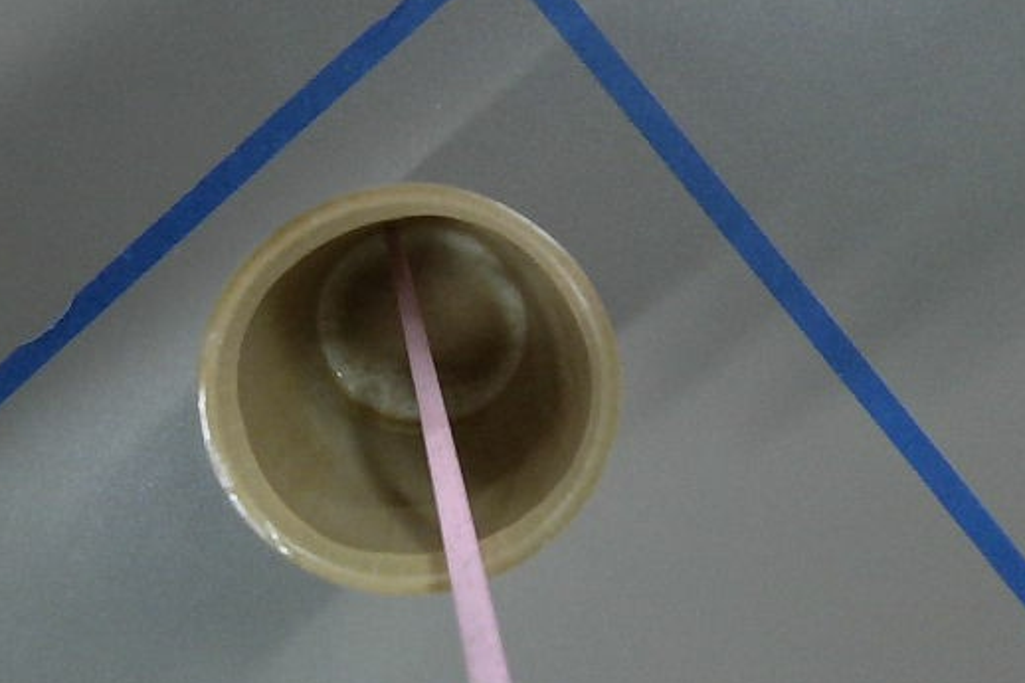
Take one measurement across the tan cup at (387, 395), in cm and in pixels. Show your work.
Physical size ~ 8.0 cm
Edges: (207, 449), (610, 330)
Size in the image = sqrt((610 - 207)**2 + (449 - 330)**2) = 420 px
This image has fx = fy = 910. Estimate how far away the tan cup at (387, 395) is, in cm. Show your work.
Depth = focal length * physical size / size in the image = 910 * 8.0 / 420 = 17.3 cm
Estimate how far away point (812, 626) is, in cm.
31.5
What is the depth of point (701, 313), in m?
0.298
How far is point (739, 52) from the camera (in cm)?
28.5
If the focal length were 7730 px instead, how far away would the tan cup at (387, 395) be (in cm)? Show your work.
Depth = focal length * physical size / size in the image = 7730 * 8.0 / 420 = 147.2 cm
